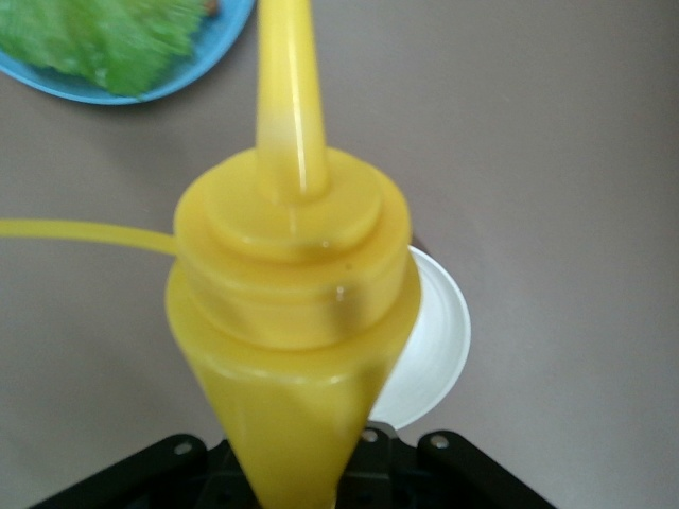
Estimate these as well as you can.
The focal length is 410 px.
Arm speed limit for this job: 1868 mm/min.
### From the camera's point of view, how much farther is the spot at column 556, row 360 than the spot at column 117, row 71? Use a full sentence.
The additional distance from the camera to the spot at column 556, row 360, beyond the spot at column 117, row 71, is 13.7 cm.

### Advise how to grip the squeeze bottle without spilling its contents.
Grip gently, without squeezing, and keep it upright

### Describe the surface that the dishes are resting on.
The dishes are on a plain, smooth grey surface.

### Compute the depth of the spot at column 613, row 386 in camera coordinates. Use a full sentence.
Along the camera's viewing axis, the spot at column 613, row 386 is 41.0 cm out.

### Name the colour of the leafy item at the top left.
Light green

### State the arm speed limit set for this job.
1868 mm/min

